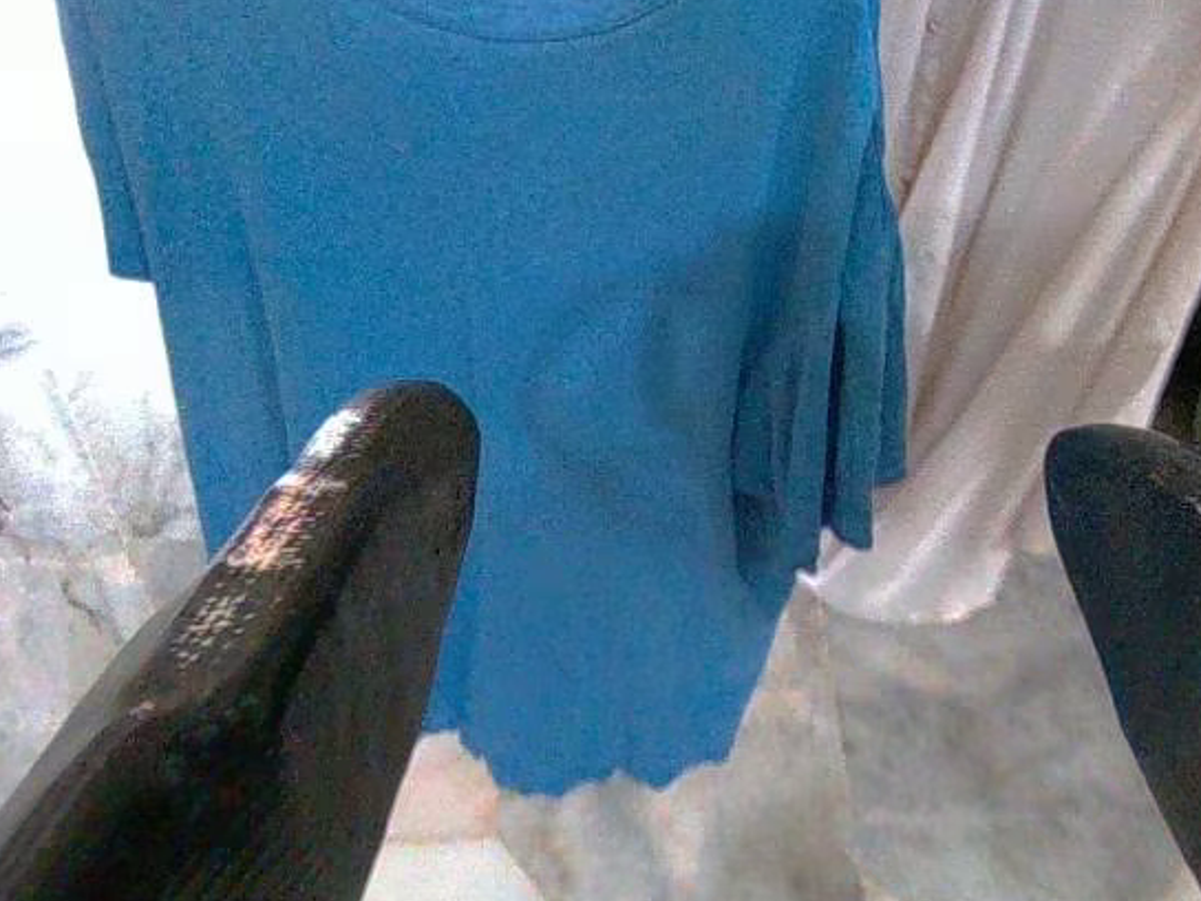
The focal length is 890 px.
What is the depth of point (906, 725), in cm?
84.8
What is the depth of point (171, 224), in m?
0.376
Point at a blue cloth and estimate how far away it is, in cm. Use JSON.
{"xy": [555, 179], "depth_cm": 35.0}
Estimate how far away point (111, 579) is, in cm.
87.2
